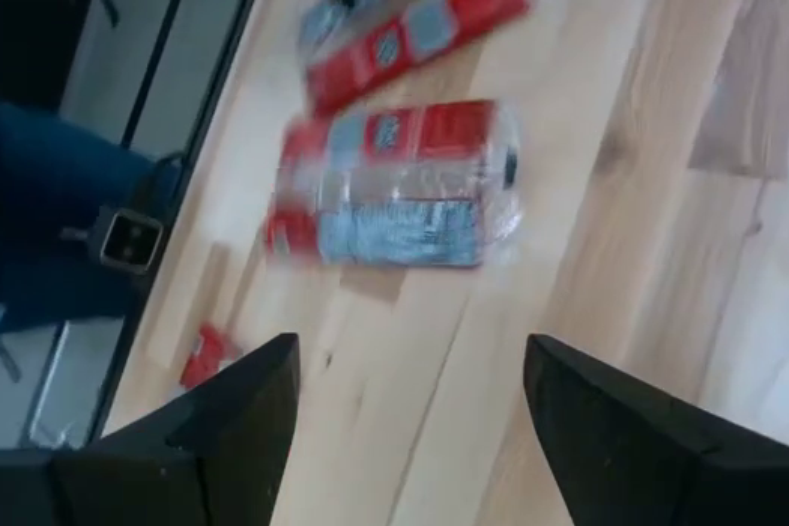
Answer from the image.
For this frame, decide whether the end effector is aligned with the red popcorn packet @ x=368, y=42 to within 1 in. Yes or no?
No
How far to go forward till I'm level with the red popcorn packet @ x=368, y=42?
Something like 30.4 cm.
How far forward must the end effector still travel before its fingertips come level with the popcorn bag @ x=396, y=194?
22.7 cm more.
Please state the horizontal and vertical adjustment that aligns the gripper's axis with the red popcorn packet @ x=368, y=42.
The gripper should go 0.8 cm to the left and 8.9 cm up.
